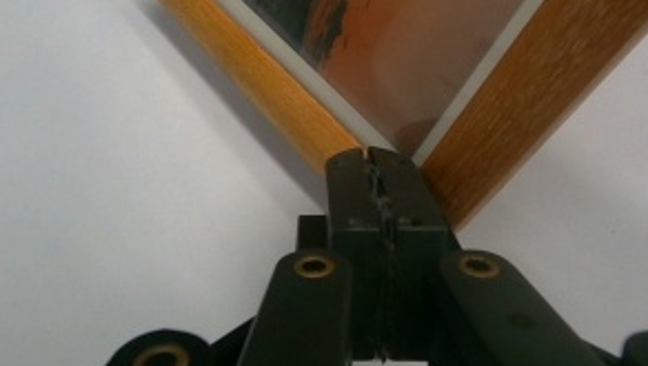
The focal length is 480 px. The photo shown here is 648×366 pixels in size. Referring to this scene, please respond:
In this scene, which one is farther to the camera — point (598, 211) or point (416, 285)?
point (598, 211)

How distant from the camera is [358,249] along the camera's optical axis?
0.074 metres

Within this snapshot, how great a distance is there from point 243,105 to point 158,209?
0.038m

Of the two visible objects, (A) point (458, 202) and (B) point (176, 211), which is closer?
(A) point (458, 202)

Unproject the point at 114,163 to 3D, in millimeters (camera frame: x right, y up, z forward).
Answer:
(-57, 5, 130)

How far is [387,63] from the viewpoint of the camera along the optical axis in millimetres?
90

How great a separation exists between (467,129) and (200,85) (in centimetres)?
9.0

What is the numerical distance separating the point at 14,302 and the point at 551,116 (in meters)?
0.119

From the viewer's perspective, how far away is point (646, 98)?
5.75 inches

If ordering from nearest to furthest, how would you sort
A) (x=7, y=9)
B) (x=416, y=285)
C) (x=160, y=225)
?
(x=416, y=285) < (x=160, y=225) < (x=7, y=9)

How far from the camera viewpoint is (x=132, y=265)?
4.60 inches

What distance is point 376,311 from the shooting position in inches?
2.98

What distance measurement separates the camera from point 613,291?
0.118m

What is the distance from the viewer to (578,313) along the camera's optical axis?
115mm

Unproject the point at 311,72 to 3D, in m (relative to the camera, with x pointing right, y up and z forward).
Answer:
(-0.003, 0.026, 0.112)

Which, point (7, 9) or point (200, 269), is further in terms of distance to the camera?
point (7, 9)

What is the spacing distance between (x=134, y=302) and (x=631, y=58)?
6.47 inches

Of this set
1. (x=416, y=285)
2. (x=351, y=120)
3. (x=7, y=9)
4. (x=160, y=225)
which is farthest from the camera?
(x=7, y=9)

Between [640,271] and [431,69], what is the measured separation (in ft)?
0.270

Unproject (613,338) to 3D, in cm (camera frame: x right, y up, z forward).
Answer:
(6.8, -3.6, 11.3)

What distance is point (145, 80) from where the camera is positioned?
14.3 cm

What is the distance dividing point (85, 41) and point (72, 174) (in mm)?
47

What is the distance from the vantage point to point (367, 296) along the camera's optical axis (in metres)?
0.075
